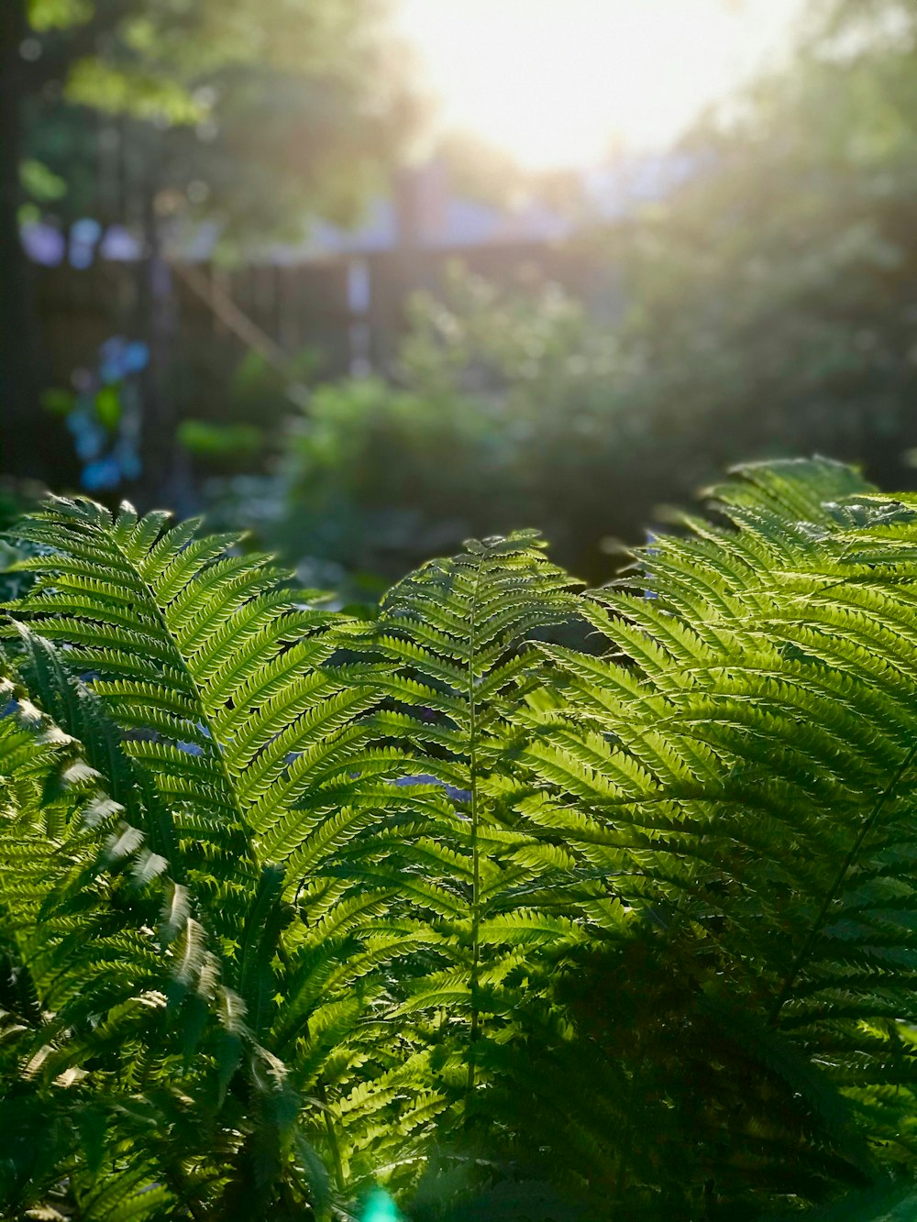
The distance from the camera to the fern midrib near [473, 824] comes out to 5.5ft.
